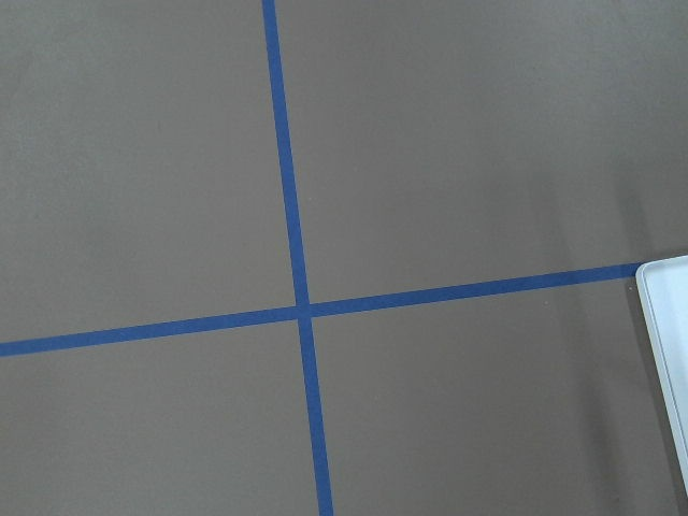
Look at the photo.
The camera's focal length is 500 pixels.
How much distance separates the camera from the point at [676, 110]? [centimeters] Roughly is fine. ~39 centimeters.
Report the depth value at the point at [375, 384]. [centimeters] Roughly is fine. ~36 centimeters.
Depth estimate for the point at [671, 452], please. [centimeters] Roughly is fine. ~36 centimeters.
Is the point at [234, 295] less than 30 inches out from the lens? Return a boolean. True
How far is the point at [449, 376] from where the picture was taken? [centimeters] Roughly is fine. ~36 centimeters.
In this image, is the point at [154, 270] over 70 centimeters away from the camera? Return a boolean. False
